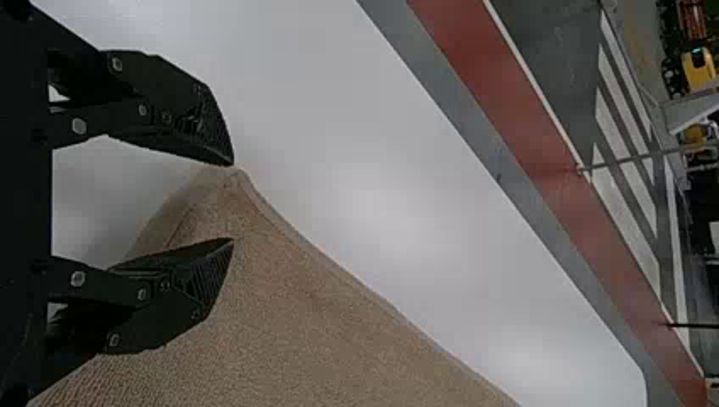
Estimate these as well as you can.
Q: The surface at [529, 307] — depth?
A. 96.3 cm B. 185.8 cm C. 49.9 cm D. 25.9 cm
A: C
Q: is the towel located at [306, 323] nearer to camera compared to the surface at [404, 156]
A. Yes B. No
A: A
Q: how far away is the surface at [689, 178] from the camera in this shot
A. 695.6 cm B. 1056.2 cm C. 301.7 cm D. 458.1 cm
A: A
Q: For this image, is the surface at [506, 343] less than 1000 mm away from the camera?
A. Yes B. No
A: A
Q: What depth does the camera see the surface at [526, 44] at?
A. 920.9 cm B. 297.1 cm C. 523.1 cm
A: B
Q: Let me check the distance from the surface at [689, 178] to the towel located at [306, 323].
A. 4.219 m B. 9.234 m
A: B
